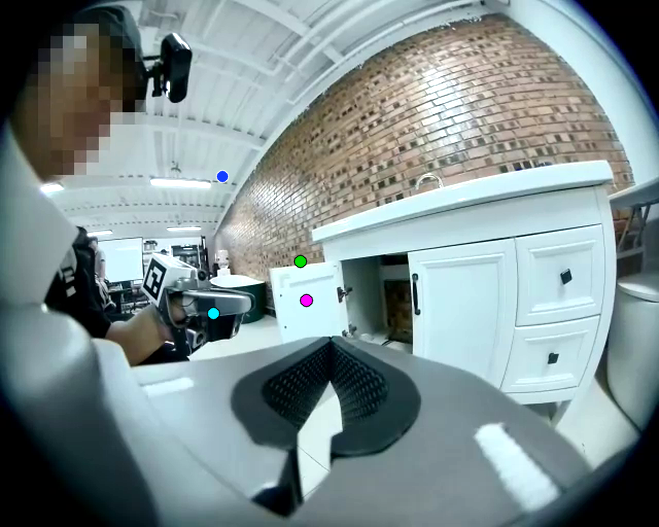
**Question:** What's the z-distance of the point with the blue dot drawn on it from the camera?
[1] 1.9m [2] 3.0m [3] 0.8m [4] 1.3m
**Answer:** 2

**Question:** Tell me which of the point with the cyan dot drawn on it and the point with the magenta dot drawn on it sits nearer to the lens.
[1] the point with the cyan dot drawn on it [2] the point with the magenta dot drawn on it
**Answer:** 1

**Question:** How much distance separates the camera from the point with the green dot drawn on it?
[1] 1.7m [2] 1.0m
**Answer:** 1

